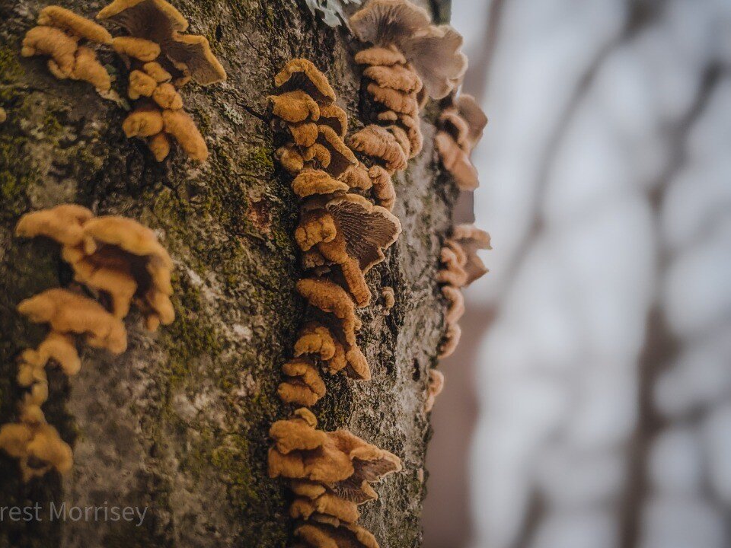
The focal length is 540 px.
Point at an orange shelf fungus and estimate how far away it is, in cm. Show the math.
Pixel: (330, 309)
Edges: (311, 62), (330, 546)
Size in pixels = √((330 - 311)² + (546 - 62)²) = 484 px
Physical size ≈ 10.2 cm
Depth = focal length · physical size / size in pixels = 540 · 10.2 / 484 = 11.4 cm
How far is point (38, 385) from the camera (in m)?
0.085
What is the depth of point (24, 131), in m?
0.097
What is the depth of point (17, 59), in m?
0.098
